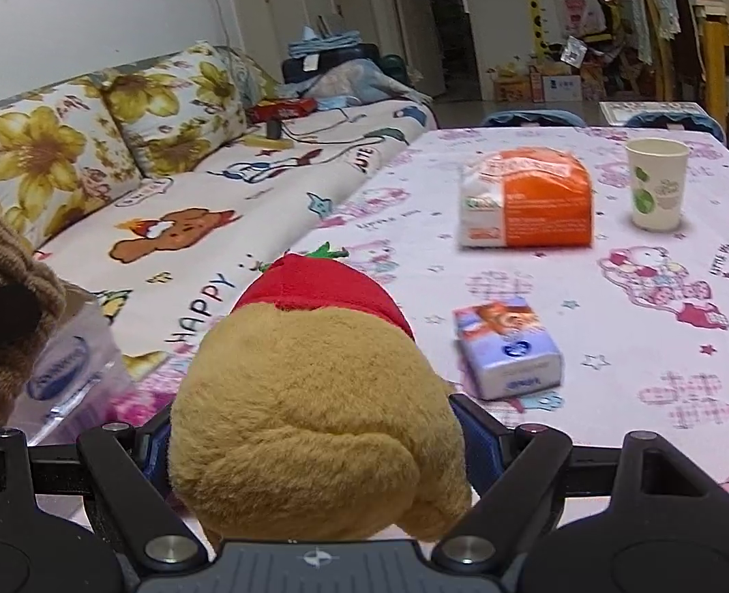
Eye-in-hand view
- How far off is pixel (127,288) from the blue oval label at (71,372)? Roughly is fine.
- Roughly 507 mm.
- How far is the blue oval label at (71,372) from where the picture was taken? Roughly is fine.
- Estimated at 217 mm.
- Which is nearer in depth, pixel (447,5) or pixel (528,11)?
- That would be pixel (528,11).
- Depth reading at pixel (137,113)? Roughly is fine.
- About 1158 mm from the camera.
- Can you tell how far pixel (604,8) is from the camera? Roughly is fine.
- It's about 2798 mm away.
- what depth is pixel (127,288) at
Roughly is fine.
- Maybe 680 mm.
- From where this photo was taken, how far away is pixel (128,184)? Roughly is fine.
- It's about 1084 mm away.
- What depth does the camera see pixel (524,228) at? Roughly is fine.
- 394 mm or so.
